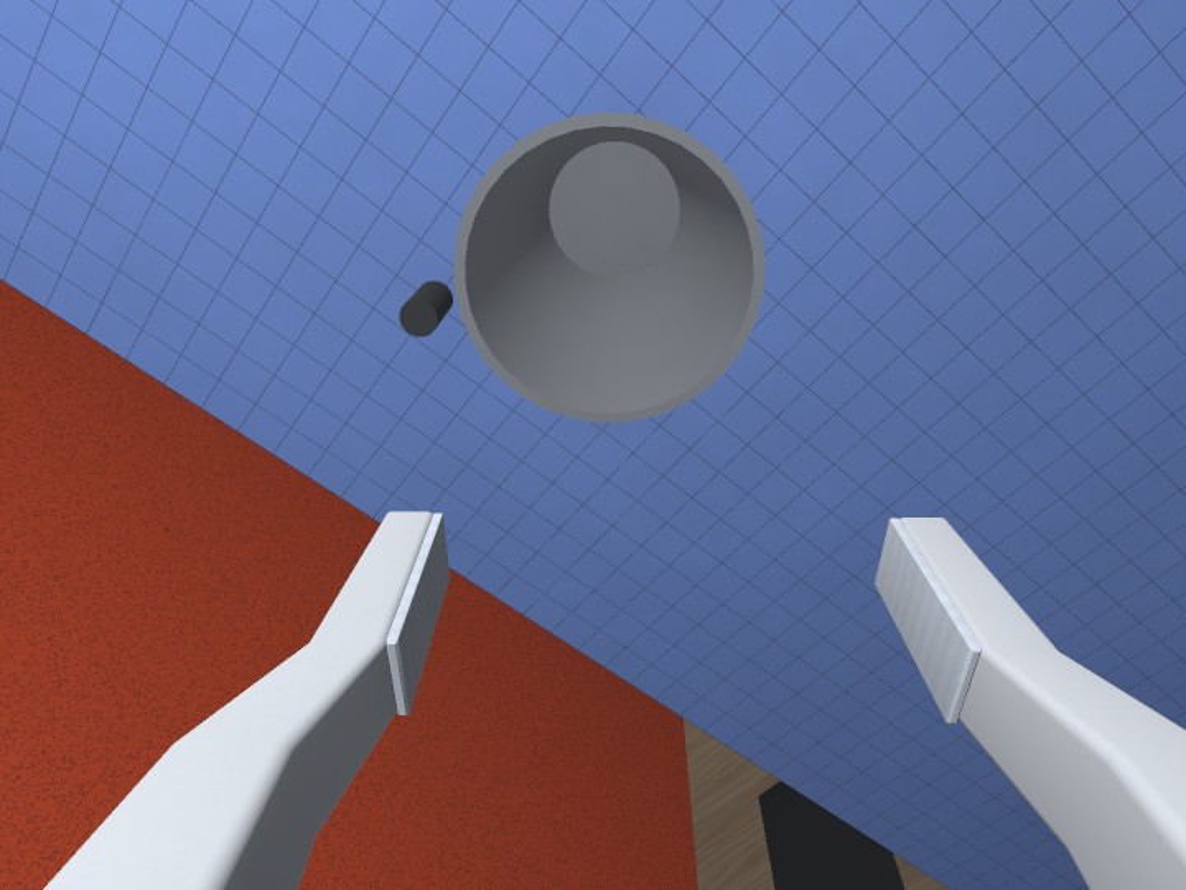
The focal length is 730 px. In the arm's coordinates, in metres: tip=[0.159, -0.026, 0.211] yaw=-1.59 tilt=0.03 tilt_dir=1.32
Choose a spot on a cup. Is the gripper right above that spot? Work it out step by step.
Cup: pixel (608, 267)
Going straight down, the gripper lands at: (641, 255)
Offset right in the picture ≈ -0.013 m
Offset up in the picture ≈ -0.005 m
Picture right, in the arm's axes = (cos(yaw), sin(yaw)) = (cos(-1.59), sin(-1.59)) = (-0.019, -1.000)
Picture up, in the arm's axes = (-sin(yaw), cos(yaw)) = (1.000, -0.019)
Move = offset right × picture right + offset up × picture up = -0.013 × (-0.019, -1.000) + (-0.005) × (1.000, -0.019) = (-0.005, 0.013) m
Target = tip + move = (0.159, -0.026) + (-0.005, 0.013) = (0.154, -0.013) m
Length of the move = √((-0.005)² + 0.013²) = 0.014 m
Lined up (within 0.02 m)? 0.014 < 0.02, so yes
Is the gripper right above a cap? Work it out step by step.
Cap: pixel (425, 309)
Going straight down, the gripper lands at: (641, 255)
Offset right in the picture ≈ -0.083 m
Offset up in the picture ≈ -0.016 m
Picture right, in the arm's axes = (cos(yaw), sin(yaw)) = (cos(-1.59), sin(-1.59)) = (-0.019, -1.000)
Picture up, in the arm's axes = (-sin(yaw), cos(yaw)) = (1.000, -0.019)
Move = offset right × picture right + offset up × picture up = -0.083 × (-0.019, -1.000) + (-0.016) × (1.000, -0.019) = (-0.014, 0.083) m
Target = tip + move = (0.159, -0.026) + (-0.014, 0.083) = (0.145, 0.057) m
Length of the move = √((-0.014)² + 0.083²) = 0.084 m
Lined up (within 0.02 m)? 0.084 ≥ 0.02, so no
